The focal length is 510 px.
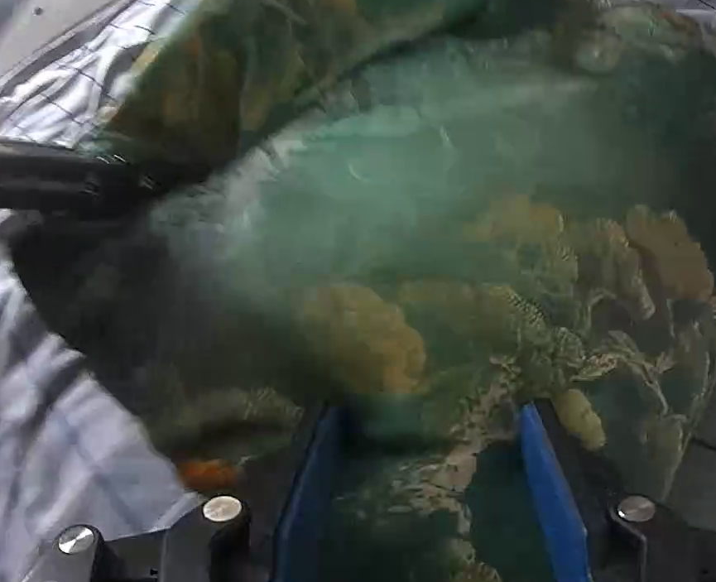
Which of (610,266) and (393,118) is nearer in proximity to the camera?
(610,266)

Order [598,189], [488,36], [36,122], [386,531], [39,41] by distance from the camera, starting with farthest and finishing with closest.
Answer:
[39,41], [36,122], [488,36], [598,189], [386,531]

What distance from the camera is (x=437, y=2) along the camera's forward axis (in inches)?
7.39

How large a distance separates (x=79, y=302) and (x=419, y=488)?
0.405 ft

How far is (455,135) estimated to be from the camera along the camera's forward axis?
149 millimetres

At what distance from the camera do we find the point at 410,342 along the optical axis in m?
0.113

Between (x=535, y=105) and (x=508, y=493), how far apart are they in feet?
0.399

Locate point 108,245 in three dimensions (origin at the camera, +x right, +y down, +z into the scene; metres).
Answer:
(-0.085, -0.015, 0.158)

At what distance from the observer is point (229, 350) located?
12.8 centimetres

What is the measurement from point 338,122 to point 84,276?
101 mm

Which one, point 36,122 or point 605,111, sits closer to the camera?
point 605,111

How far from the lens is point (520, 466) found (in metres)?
0.103

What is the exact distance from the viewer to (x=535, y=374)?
110 mm

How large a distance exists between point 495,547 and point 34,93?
0.709 meters

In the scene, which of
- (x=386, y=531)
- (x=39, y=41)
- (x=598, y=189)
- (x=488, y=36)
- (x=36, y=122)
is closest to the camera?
(x=386, y=531)

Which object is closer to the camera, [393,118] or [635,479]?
[635,479]

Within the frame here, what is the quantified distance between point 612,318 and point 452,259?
44 millimetres

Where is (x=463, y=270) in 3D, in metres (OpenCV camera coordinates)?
(0.025, -0.005, 0.120)

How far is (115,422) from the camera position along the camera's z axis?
0.212 m

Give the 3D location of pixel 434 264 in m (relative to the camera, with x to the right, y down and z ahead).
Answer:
(0.018, -0.006, 0.121)

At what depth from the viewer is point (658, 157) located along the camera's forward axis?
0.457ft

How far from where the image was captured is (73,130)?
41.0 cm
